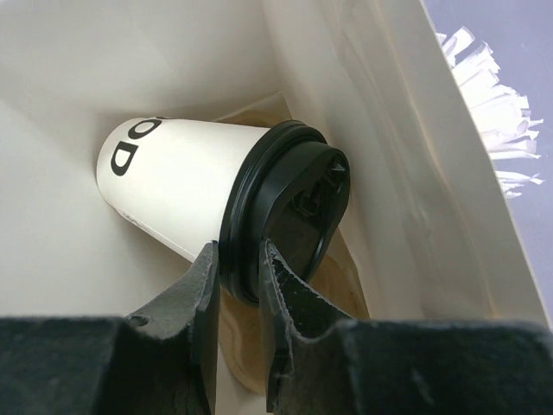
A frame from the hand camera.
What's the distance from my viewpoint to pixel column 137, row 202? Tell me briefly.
Relative to the camera, pixel column 137, row 202 sits at a depth of 0.176 m.
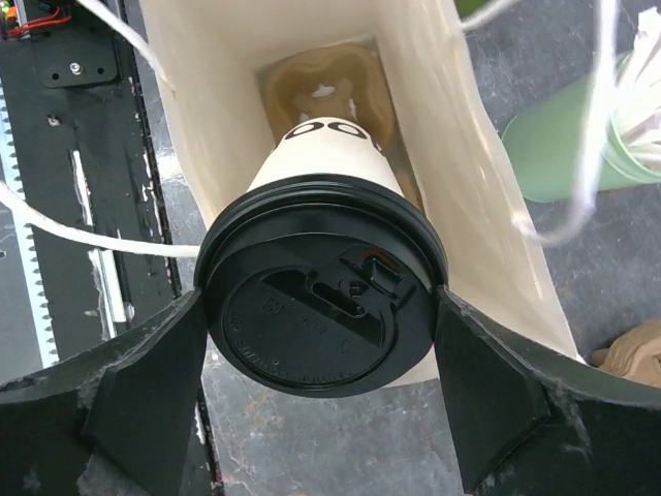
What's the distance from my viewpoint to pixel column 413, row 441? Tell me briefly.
Relative to the camera, pixel column 413, row 441 sits at a depth of 0.468 m.
